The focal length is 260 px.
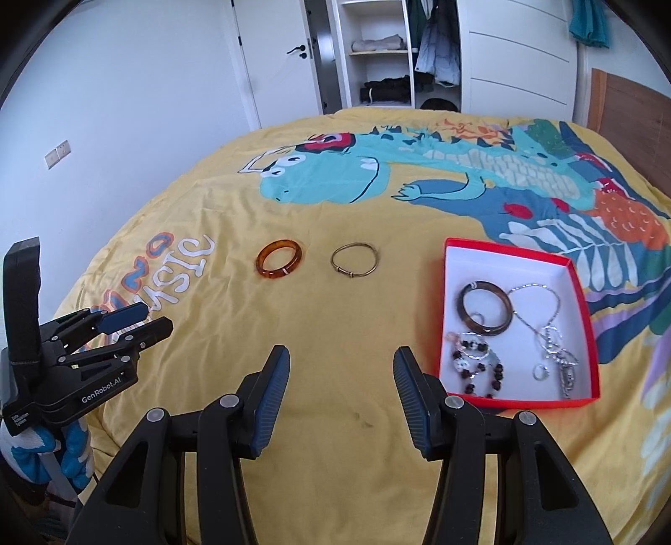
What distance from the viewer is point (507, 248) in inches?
11.70

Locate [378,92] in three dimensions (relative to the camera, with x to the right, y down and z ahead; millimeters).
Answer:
(235, -1206, 1274)

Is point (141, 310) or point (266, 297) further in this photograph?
point (266, 297)

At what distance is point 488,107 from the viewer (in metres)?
1.01

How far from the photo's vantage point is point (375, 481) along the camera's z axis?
0.18m

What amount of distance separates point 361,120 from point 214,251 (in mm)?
783

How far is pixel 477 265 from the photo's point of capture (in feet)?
1.07

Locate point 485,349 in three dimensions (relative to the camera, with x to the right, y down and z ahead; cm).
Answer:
(16.0, 7.1, 25.0)

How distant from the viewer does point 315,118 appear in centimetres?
102.2

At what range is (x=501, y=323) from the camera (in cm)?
26.7

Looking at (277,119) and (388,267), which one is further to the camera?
(277,119)

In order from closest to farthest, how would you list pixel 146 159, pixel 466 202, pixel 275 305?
pixel 275 305 → pixel 466 202 → pixel 146 159

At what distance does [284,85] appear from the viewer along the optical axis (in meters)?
1.52

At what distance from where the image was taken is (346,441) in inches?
8.35

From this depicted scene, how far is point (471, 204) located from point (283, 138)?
78.1 centimetres

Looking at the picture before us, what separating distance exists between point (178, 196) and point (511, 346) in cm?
90.8

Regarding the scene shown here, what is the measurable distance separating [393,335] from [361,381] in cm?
6.4
